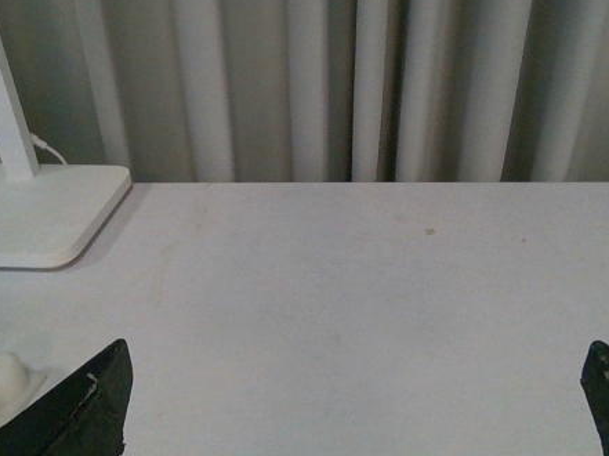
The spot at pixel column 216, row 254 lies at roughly 17 inches from the camera.
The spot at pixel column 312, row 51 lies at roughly 20 inches from the camera.
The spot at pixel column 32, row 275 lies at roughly 16 inches from the camera.
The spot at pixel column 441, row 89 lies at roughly 21 inches from the camera.
